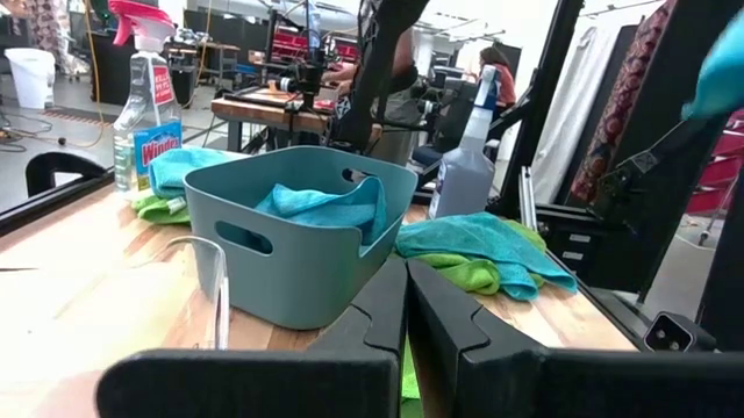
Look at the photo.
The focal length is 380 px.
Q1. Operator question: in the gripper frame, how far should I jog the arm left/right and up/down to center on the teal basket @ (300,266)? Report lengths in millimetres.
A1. It's 78 mm left and 107 mm down in the gripper's frame.

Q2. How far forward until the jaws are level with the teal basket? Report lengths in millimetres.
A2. 207 mm.

